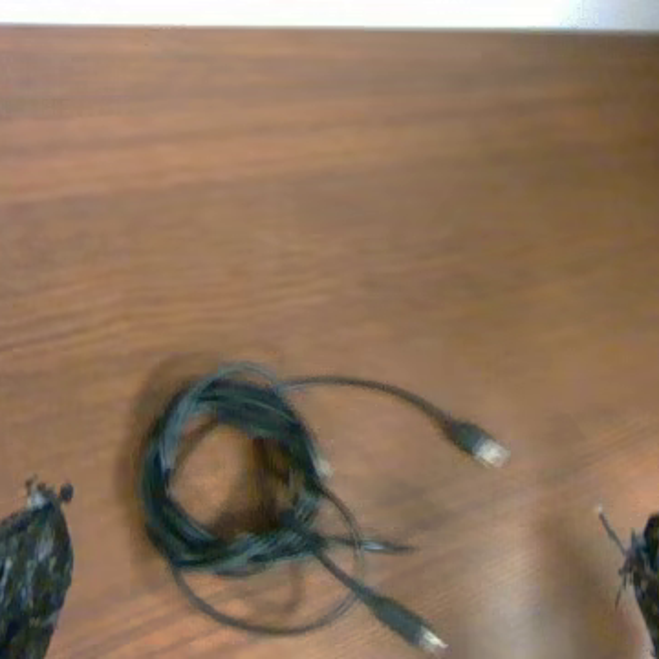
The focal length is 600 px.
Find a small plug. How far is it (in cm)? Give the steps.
Pixel: (467, 436)
Opposite edges: (448, 421), (503, 462)
Span in the image = √((503 − 448)² + (462 − 421)²) = 69 px
Physical span ≈ 4.3 cm
Distance = focal length × physical span ÷ span in the image = 600 × 4.3 ÷ 69 = 37.4 cm
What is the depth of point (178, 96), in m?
0.417
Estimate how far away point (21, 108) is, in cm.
37.0
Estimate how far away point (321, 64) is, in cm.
48.1
